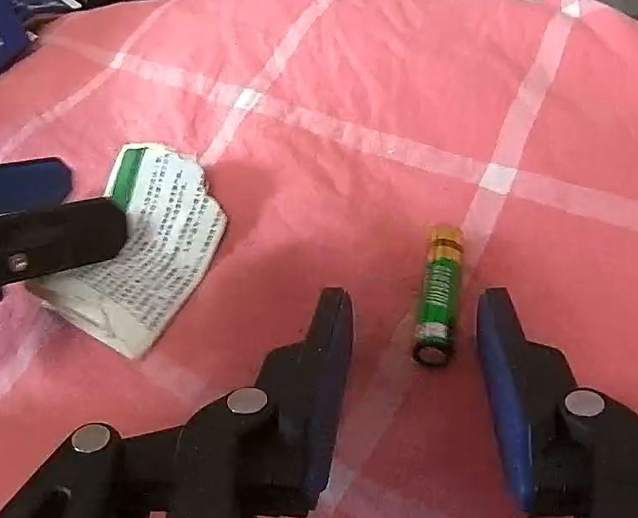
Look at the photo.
Query: What is the direct line distance between the spot at (249, 77) and the battery at (439, 295) in cm?
Result: 13.2 cm.
Query: How far would I have to move to get from the spot at (324, 174) to the tabletop at (624, 112) in a straight line in cm?
Result: 10.4 cm.
Query: What's the camera depth reading for the spot at (554, 287) in cm?
Result: 12.6 cm.
Query: Quick sanity check: the tabletop at (624, 112) more than 7 cm out from the camera?
Result: Yes.
Query: Give me the depth of the spot at (324, 174). Measure in cm.
Result: 17.1 cm.
